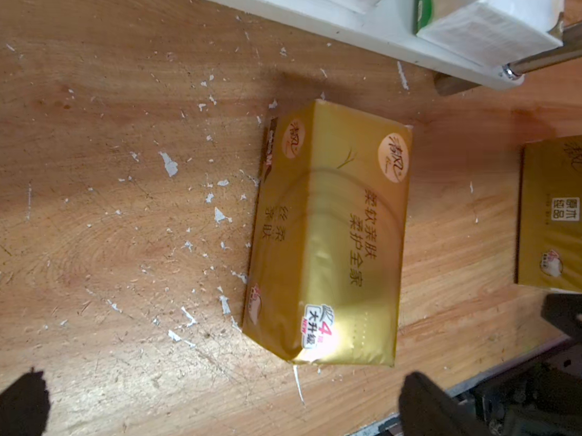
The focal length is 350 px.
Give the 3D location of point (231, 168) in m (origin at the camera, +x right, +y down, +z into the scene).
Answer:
(-0.048, -0.037, 0.270)

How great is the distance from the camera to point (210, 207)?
0.855ft

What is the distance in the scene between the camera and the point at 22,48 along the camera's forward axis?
0.611 feet

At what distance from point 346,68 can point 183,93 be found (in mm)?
160

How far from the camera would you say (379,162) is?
25.3 centimetres

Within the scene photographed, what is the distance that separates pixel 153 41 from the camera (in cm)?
23.3

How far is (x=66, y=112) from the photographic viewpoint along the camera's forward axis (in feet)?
0.662

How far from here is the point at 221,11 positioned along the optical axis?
0.263m

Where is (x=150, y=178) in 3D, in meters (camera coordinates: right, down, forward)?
(-0.100, -0.026, 0.234)

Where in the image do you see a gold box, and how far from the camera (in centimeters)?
(325, 232), 23.2 centimeters

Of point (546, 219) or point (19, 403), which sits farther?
point (546, 219)

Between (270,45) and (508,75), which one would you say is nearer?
(270,45)

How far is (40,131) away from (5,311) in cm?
10.6

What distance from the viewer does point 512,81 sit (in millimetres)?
358

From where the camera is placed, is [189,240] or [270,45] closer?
[189,240]

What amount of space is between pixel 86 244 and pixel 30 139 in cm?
7.2

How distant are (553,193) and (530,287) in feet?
0.357

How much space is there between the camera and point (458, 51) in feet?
1.010
